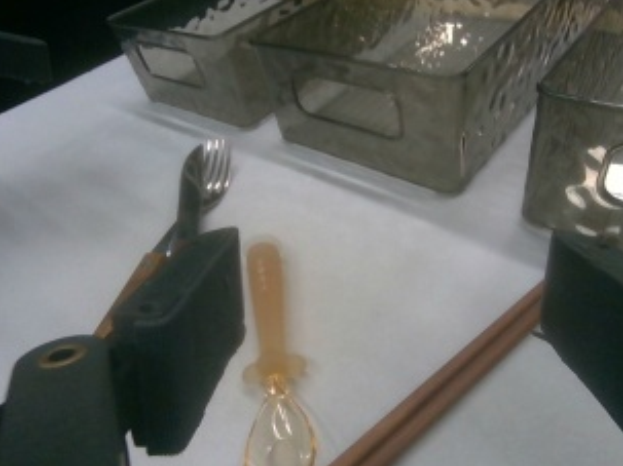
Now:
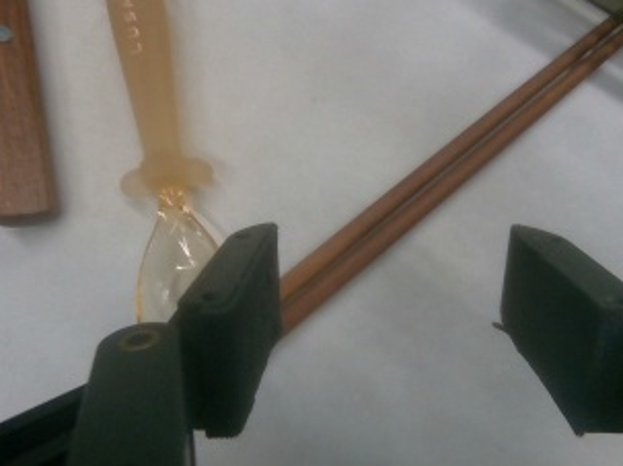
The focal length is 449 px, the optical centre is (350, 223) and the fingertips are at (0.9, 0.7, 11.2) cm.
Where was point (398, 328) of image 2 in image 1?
out of view
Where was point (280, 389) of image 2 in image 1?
out of view
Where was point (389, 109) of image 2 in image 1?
[433, 315]
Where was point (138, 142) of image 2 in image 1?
[257, 346]
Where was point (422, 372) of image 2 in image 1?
out of view
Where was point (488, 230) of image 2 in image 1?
[526, 400]
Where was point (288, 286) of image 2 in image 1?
[358, 452]
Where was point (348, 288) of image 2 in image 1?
[410, 453]
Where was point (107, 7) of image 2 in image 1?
[247, 267]
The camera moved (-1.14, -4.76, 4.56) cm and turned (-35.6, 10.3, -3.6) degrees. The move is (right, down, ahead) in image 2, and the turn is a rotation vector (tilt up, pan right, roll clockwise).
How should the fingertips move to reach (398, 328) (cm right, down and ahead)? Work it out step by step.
Same point in image 1: out of view, so can't triangulate
Estimated depth ≈ 13.9 cm
Right of the camera = (x - centre x) * depth / focal length = (398 - 350) * 13.9 / 449 = 1.5 cm
Down from the camera = (y - centre y) * depth / focal length = (328 - 223) * 13.9 / 449 = 3.3 cm
From the fingertips = (right, down, depth) - fingertips = (1.5, 3.3, 13.9) - (0.9, 0.7, 11.2) = (0.6, 2.6, 2.7) cm
If I closed now, would that point be between the fingertips? no
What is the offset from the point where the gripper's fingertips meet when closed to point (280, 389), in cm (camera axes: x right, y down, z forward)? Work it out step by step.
Same point in image 1: out of view, so can't triangulate
Estimated depth ≈ 13.5 cm
Right of the camera = (x - centre x) * depth / focal length = (280 - 350) * 13.5 / 449 = -2.1 cm
Down from the camera = (y - centre y) * depth / focal length = (389 - 223) * 13.5 / 449 = 5.0 cm
From the fingertips = (right, down, depth) - fingertips = (-2.1, 5.0, 13.5) - (0.9, 0.7, 11.2) = (-3.0, 4.3, 2.3) cm
If I closed now, would that point be between the fingertips? no
